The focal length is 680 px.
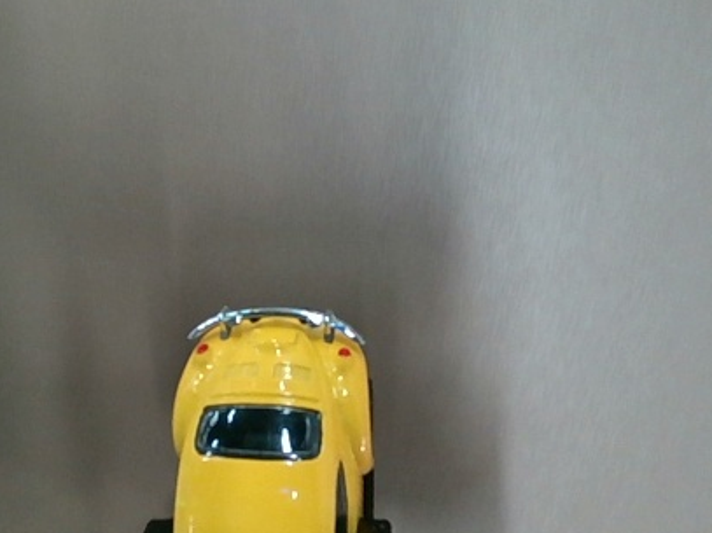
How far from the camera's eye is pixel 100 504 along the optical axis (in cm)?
18.3

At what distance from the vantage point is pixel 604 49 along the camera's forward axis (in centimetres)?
17.1

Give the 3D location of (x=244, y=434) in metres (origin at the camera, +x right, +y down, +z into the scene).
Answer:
(-0.022, 0.033, 0.130)

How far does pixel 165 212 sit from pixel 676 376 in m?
0.138

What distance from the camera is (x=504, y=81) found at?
172 millimetres

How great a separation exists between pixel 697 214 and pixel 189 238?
0.419 ft

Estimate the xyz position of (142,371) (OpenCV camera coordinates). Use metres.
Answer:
(-0.058, 0.029, 0.180)

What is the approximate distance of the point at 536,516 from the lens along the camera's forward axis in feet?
0.589

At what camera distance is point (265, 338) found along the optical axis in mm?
140

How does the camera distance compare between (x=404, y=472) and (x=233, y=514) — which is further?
(x=404, y=472)

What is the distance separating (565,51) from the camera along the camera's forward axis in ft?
0.562

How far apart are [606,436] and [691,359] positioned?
0.094 ft

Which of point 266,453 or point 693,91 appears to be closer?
point 266,453

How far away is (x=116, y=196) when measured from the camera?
178 mm

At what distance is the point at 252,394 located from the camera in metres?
0.133

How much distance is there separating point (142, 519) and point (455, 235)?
0.116 metres

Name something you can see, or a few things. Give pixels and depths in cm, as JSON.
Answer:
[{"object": "car", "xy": [270, 467], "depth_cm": 12.8}]
